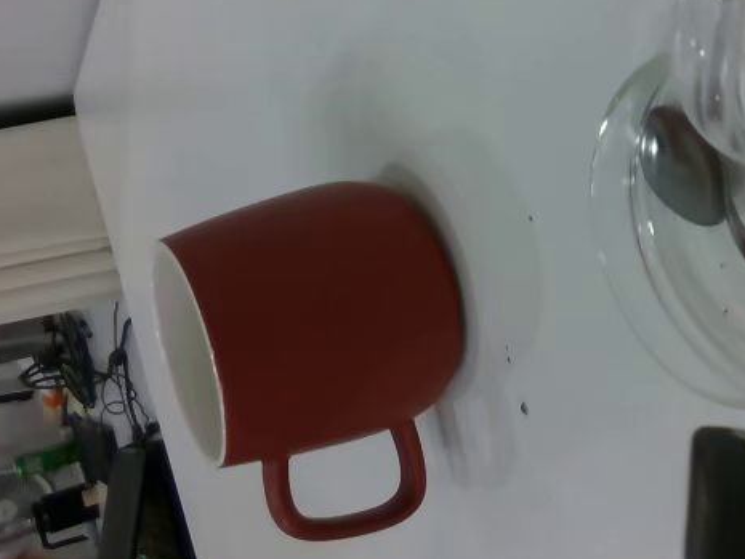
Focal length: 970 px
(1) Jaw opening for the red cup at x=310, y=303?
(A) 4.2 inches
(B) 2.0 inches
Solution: (A) 4.2 inches
